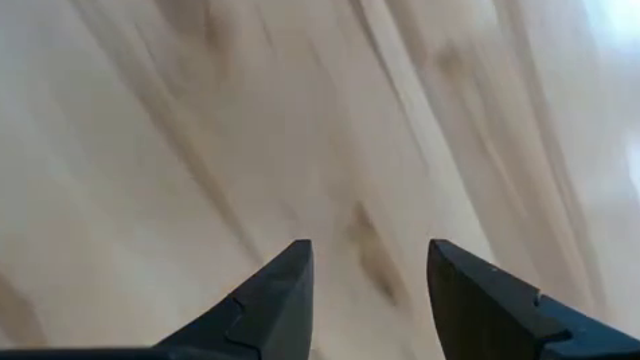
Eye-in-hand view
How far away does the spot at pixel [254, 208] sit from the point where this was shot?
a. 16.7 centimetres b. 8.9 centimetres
a.
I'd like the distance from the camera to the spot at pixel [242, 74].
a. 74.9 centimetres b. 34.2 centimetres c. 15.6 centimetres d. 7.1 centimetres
c.
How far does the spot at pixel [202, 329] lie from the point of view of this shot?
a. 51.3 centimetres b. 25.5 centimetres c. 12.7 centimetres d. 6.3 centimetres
d.
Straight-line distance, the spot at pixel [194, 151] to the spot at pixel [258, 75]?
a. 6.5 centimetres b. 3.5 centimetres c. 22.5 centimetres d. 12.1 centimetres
b.
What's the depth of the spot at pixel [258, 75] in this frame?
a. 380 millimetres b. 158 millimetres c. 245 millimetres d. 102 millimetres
b.
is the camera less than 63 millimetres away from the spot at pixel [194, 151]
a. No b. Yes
a.
